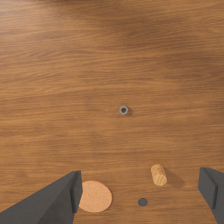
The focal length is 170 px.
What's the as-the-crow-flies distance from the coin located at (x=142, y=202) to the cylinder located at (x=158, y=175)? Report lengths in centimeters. 11.5 cm
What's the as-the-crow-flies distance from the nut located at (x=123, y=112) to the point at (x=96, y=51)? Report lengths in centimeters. 12.9 cm
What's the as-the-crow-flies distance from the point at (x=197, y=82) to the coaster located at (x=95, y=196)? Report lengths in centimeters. 34.7 cm
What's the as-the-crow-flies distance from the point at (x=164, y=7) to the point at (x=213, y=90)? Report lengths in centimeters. 18.0 cm
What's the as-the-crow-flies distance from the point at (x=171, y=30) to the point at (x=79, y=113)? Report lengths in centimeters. 23.9 cm
